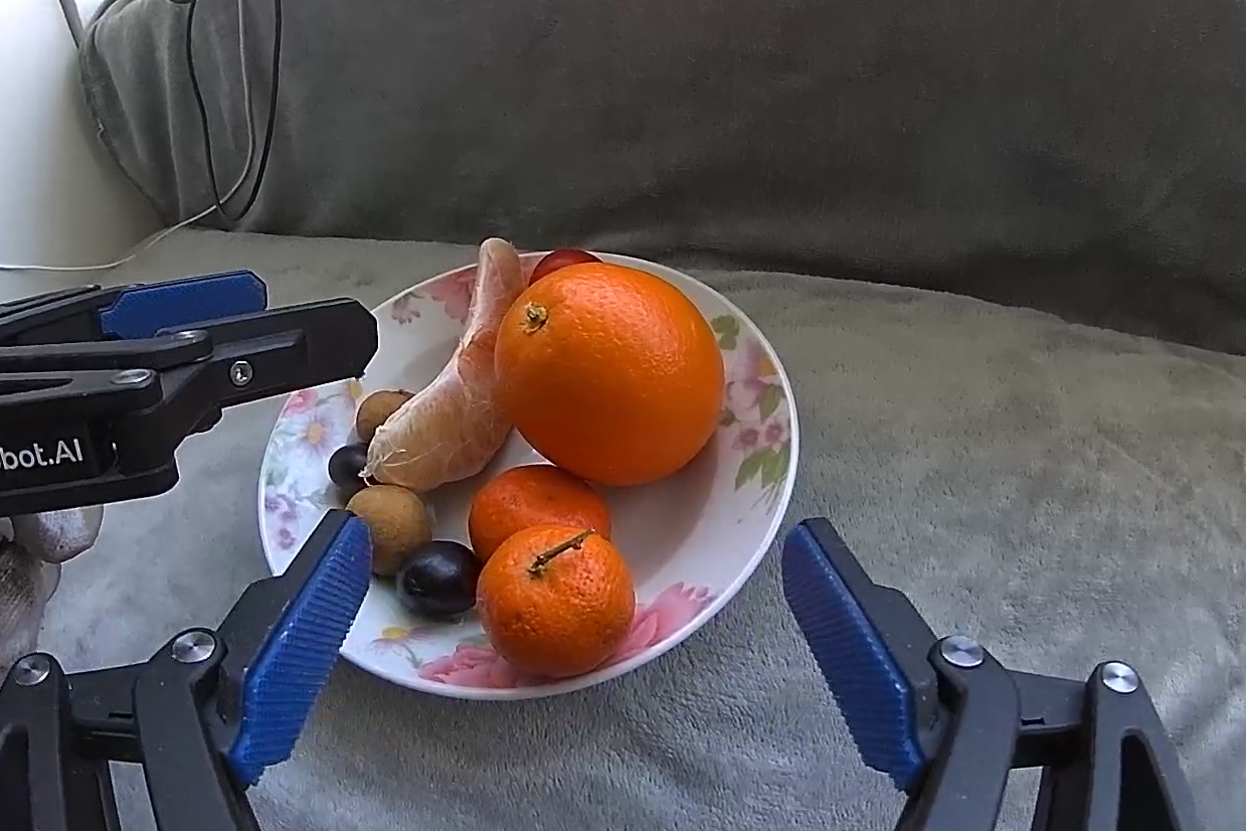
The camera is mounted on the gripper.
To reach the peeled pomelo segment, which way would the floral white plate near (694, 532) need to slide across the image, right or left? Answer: left
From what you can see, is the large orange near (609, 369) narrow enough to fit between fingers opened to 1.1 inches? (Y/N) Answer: N
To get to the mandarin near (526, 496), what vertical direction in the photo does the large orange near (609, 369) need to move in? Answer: down
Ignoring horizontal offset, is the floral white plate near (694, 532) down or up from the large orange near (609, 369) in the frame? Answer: down
